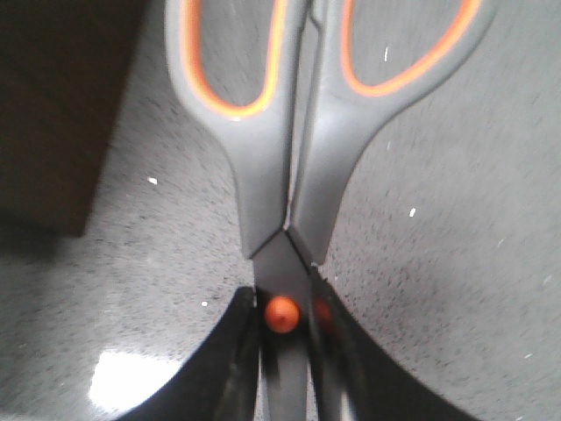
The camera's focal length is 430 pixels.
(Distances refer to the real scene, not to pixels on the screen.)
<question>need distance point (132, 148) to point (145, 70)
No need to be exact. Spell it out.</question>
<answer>seventy-one millimetres</answer>
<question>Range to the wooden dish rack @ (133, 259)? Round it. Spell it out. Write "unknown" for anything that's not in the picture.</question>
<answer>unknown</answer>
